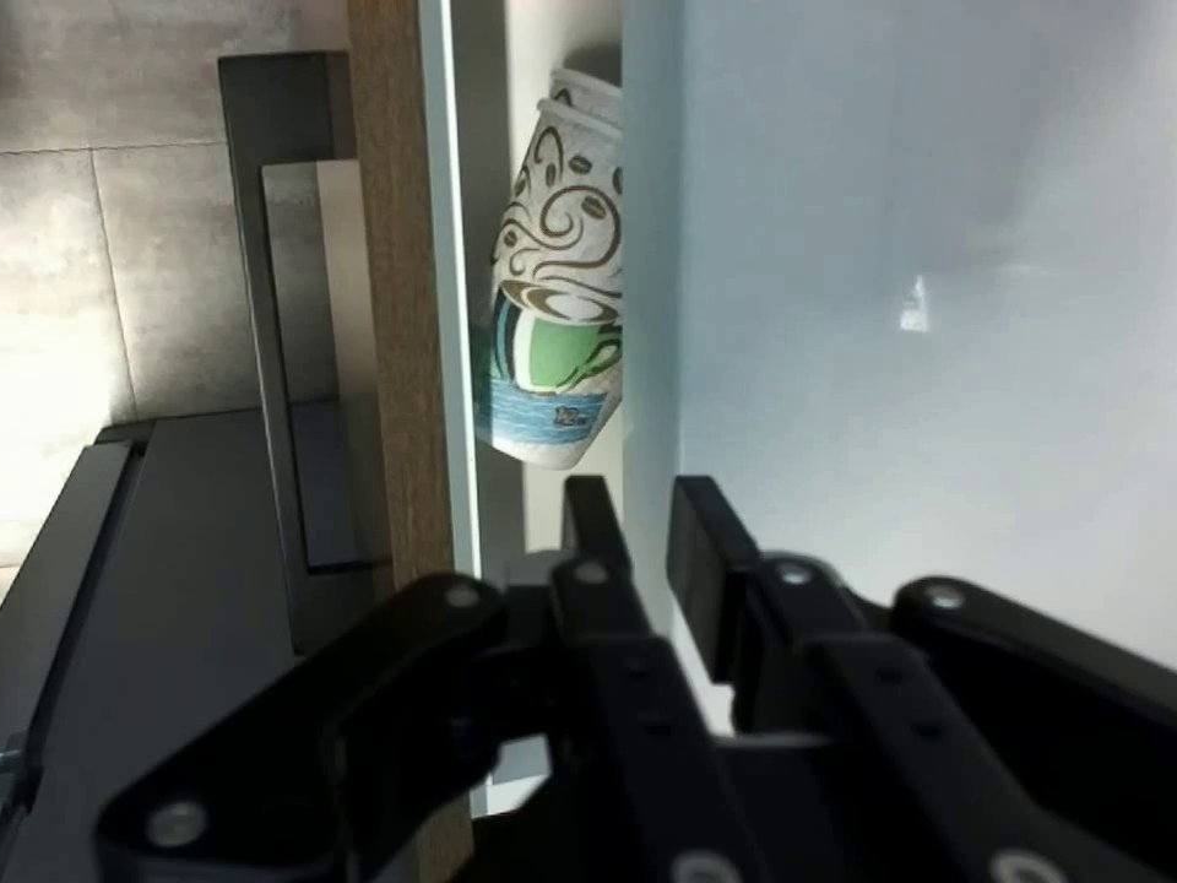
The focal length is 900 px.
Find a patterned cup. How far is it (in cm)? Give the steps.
Position in the image: (549, 353)
Edges: (545, 466), (557, 102)
Span in the image = √((557 - 545)² + (466 - 102)²) = 364 px
Actual span ≈ 12.3 cm
Distance = focal length · actual span / span in the image = 900 · 12.3 / 364 = 30.4 cm
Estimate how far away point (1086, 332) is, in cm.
24.2
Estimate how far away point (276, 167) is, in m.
0.313
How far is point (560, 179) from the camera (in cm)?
28.6
